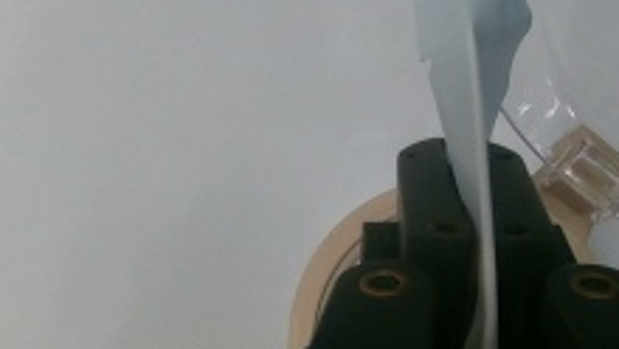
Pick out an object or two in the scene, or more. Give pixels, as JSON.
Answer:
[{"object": "pouch", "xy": [465, 23]}]

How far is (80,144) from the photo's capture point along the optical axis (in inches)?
10.68

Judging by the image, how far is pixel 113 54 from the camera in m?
0.27

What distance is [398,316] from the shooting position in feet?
0.23

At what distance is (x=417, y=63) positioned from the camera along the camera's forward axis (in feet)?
0.82

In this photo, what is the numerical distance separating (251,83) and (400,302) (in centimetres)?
19.7

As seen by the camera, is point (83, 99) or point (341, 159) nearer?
point (341, 159)

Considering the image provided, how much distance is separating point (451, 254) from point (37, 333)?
0.743ft

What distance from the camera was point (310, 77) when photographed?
0.26 m

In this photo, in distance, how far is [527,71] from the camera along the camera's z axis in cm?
11.8

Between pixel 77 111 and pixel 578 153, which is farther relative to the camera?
pixel 77 111

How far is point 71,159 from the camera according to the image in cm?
27.1

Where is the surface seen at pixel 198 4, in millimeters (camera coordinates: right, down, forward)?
(-45, -71, 270)

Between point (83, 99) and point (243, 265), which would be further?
point (83, 99)

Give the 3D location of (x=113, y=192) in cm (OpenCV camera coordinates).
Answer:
(-7.8, 0.8, 26.6)

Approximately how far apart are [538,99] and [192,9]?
7.32 inches

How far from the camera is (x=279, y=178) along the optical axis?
0.831ft

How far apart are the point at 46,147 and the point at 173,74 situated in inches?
2.37
